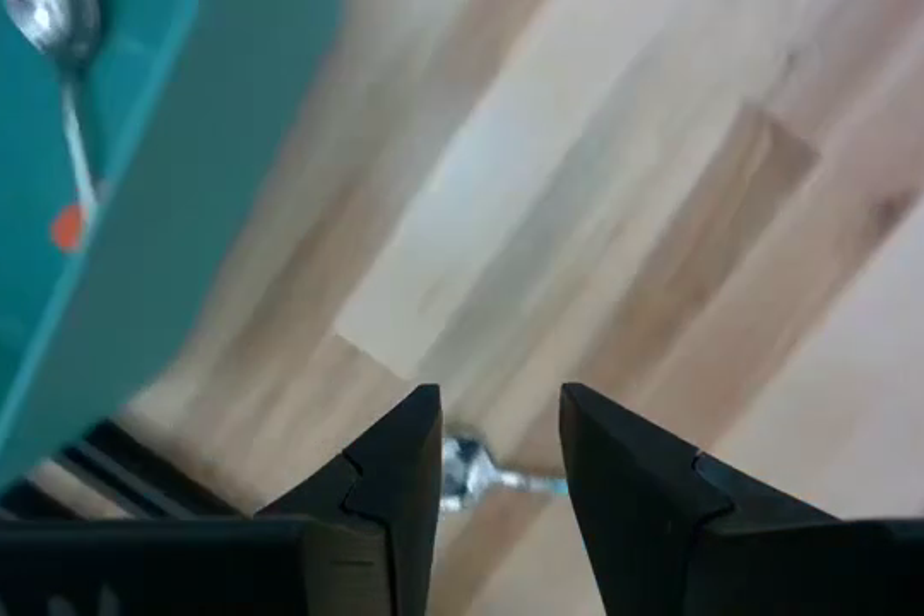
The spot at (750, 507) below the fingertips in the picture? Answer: Yes
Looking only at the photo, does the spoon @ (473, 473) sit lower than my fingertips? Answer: Yes
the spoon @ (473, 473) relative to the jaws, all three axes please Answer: Left 0.0 centimetres, down 9.9 centimetres, forward 11.6 centimetres
